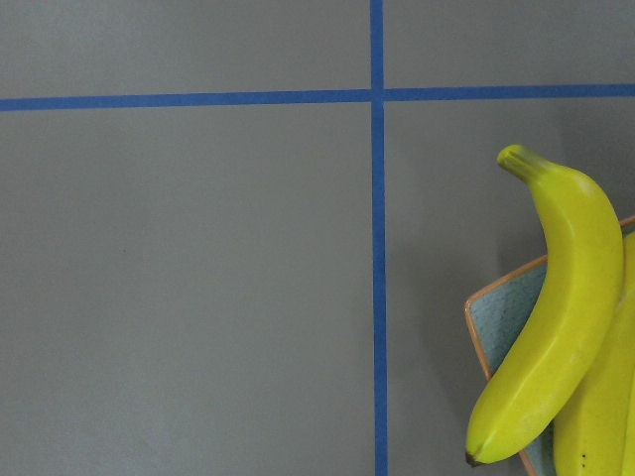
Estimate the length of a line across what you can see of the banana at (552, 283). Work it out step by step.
True size ≈ 16.3 cm
Endpoints: (535, 437), (565, 167)
Size in the image = √((565 − 535)² + (437 − 167)²) = 272 px
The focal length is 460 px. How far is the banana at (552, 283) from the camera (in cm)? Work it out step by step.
Depth = focal length × true size / size in the image = 460 × 16.3 / 272 = 27.6 cm
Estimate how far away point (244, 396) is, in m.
0.38
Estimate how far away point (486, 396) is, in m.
0.29
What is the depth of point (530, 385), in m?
0.27
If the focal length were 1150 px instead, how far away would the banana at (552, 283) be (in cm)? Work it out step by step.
Depth = focal length × true size / size in the image = 1150 × 16.3 / 272 = 68.9 cm
